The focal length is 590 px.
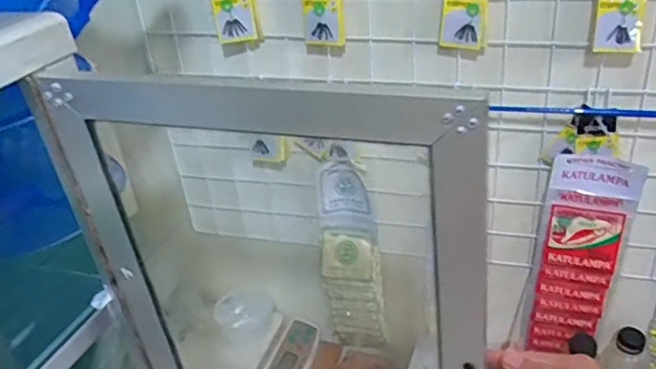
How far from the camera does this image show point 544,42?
69.7 centimetres

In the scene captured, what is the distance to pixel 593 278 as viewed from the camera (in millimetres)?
812

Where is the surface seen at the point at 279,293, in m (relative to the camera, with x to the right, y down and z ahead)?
(-0.084, 0.192, 1.053)

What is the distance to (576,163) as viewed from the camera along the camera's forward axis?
2.442ft

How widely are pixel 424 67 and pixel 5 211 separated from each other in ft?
1.711

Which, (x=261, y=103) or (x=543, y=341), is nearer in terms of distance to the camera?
(x=261, y=103)

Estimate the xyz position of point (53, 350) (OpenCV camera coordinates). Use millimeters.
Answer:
(-214, 130, 488)

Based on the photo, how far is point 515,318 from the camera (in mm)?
925

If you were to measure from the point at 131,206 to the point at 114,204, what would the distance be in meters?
0.616

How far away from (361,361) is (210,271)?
304 millimetres

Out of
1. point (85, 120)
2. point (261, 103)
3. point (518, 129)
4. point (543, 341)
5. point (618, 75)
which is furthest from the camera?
point (543, 341)

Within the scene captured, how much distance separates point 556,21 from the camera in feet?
2.226

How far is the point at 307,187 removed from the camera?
0.907m

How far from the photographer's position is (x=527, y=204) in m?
0.810

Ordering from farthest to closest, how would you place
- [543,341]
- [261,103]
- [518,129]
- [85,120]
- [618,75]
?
[543,341]
[518,129]
[618,75]
[85,120]
[261,103]

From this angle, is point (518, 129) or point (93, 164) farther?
point (518, 129)

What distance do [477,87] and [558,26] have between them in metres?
0.126

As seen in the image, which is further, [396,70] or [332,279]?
[332,279]

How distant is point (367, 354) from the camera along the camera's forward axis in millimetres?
1027

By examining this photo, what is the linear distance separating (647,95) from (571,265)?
0.260m

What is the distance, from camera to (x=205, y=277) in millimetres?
1061

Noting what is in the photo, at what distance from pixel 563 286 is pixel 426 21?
43.0 cm

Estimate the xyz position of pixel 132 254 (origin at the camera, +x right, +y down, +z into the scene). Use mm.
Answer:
(-147, 53, 464)
